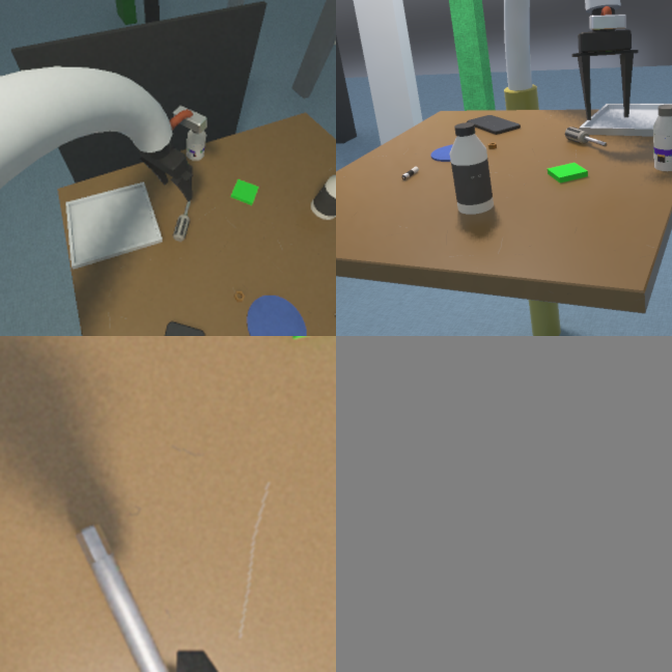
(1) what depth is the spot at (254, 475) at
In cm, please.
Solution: 23.0 centimetres
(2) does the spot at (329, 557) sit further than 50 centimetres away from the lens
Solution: no
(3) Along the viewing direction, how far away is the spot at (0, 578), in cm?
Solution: 21.4 centimetres
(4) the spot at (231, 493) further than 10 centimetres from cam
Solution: yes
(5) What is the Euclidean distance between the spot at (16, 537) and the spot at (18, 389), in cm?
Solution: 4.7 centimetres
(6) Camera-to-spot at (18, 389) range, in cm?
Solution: 21.6 centimetres
